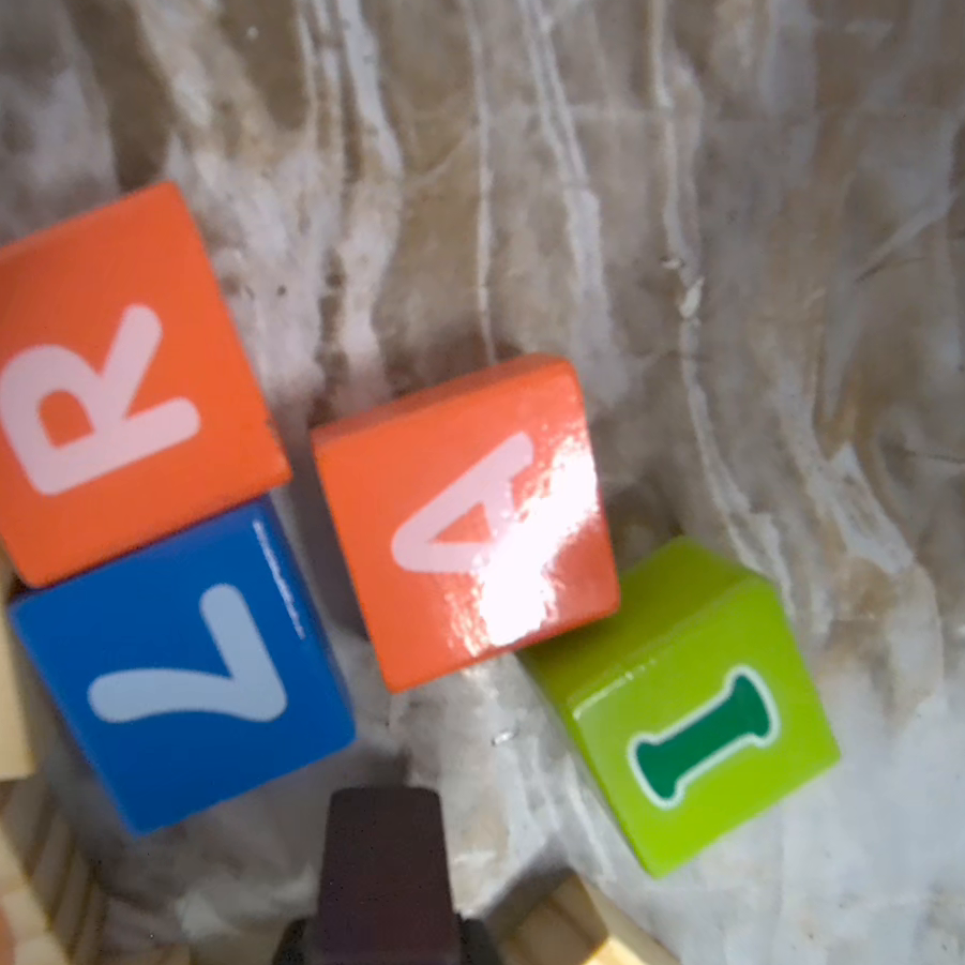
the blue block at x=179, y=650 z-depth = 8.0cm
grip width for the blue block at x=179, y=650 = 2.9cm
